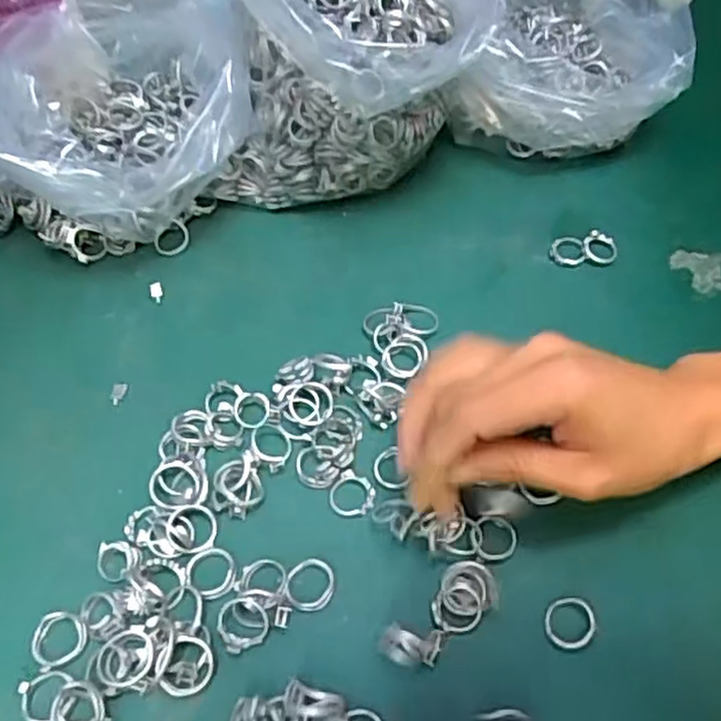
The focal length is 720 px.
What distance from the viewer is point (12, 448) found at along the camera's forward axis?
1.203ft

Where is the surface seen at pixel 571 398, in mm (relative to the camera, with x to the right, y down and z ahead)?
(75, 13, 248)

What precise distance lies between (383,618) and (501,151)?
304mm

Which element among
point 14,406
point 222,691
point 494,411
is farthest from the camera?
point 14,406

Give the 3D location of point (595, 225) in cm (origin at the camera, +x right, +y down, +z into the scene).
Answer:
(13.9, -7.9, 41.6)

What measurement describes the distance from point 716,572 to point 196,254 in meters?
0.320

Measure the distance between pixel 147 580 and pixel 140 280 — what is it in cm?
17.9

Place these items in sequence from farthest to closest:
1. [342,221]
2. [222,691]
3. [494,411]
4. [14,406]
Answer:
[342,221] > [14,406] > [222,691] > [494,411]

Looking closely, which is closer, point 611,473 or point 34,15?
point 611,473

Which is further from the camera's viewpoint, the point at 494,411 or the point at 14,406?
the point at 14,406

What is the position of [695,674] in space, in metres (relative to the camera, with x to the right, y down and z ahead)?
(0.136, 0.128, 0.273)

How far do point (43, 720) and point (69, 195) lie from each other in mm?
243

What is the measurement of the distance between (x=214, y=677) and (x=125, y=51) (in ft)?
1.149

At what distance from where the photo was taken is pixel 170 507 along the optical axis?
0.332 meters

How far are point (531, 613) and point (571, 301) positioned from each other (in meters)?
0.175

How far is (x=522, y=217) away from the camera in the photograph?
42.7cm

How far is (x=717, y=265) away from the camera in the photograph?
1.288ft

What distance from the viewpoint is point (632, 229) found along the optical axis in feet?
1.362

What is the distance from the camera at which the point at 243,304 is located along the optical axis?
1.330 feet

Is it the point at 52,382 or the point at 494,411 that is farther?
the point at 52,382

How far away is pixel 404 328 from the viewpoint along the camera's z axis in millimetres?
380

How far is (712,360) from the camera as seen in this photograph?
11.67 inches

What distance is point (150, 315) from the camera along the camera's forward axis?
1.340 ft
